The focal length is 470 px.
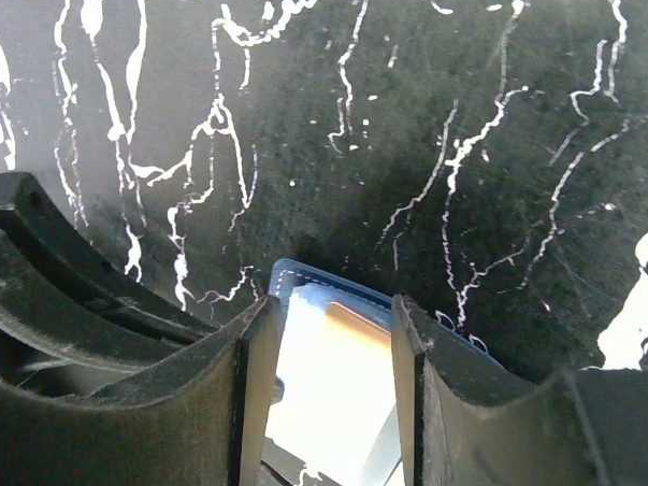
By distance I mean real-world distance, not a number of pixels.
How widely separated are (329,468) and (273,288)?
0.289ft

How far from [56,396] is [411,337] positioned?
0.399 ft

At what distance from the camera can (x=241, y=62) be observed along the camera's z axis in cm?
15.8

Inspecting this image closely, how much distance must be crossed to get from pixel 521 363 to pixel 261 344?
0.267 feet

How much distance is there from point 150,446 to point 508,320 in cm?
11.2

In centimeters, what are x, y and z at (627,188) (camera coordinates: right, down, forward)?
(7.2, -1.3, 10.6)

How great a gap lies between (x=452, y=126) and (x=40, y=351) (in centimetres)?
13.2

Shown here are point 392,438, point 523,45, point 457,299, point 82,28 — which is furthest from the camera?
point 82,28

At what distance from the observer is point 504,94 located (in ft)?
0.374

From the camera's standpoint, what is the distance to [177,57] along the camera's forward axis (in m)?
0.173

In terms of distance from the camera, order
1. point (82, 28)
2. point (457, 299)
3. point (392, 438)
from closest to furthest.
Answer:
point (457, 299), point (392, 438), point (82, 28)

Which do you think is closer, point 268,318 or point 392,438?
point 268,318

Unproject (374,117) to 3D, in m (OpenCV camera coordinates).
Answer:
(0.015, -0.037, 0.137)

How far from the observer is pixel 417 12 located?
11.9 cm

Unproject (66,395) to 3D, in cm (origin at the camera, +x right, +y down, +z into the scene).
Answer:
(-8.1, 4.8, 15.1)

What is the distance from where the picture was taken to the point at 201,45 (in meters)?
0.165

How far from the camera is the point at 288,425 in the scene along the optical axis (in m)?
0.199

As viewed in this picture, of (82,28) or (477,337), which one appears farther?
(82,28)

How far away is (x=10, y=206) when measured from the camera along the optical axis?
0.136 m

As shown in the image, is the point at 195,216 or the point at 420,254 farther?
the point at 195,216

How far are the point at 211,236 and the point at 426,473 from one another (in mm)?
148

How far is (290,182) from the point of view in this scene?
0.165m

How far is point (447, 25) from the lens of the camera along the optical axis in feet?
0.380
